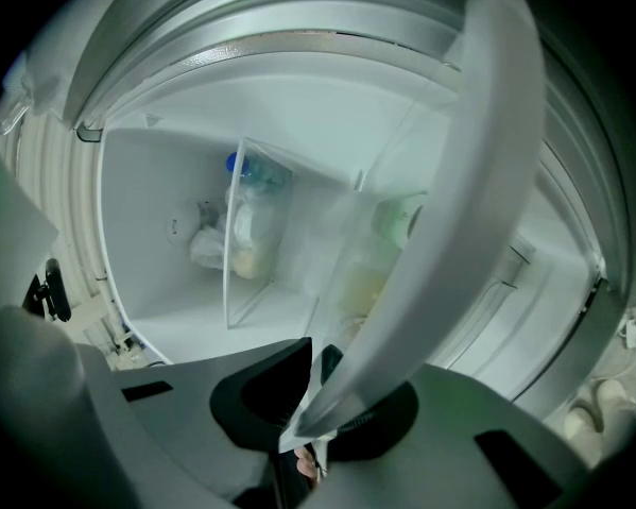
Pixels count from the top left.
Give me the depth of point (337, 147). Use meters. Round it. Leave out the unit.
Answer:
0.17
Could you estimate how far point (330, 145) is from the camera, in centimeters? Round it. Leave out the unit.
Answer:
17
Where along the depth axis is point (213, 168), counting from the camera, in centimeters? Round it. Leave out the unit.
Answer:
38
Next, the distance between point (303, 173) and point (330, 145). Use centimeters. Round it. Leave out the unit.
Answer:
28
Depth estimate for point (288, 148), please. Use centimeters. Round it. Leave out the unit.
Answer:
22
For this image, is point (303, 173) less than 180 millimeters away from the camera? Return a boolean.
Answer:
False
